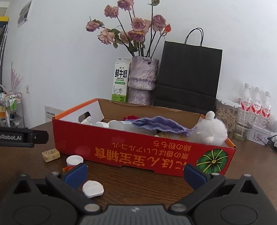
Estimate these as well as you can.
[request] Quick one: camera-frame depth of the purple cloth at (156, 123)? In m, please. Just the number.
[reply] 0.231
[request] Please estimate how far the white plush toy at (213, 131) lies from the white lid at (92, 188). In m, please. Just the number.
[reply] 0.190
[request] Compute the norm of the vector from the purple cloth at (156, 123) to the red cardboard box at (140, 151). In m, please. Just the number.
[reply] 0.050
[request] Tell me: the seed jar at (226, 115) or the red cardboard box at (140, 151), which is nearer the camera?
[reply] red cardboard box
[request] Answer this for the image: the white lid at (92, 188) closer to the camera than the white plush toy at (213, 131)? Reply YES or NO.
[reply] YES
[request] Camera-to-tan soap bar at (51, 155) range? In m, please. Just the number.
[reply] 0.221
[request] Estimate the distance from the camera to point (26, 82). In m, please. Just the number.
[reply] 1.236
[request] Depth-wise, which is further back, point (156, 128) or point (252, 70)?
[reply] point (252, 70)
